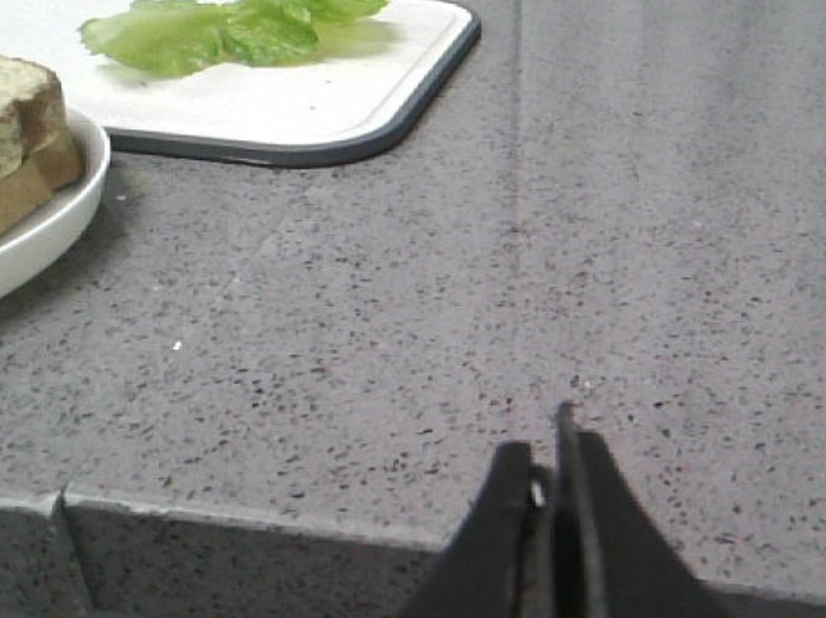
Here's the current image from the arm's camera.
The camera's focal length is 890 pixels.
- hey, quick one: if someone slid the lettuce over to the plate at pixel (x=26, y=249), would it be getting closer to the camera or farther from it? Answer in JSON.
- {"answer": "closer"}
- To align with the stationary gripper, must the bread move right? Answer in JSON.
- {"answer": true}
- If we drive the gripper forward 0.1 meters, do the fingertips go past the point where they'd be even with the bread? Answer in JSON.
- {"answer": false}
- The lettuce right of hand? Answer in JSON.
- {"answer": false}
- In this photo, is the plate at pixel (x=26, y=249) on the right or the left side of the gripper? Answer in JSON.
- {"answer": "left"}
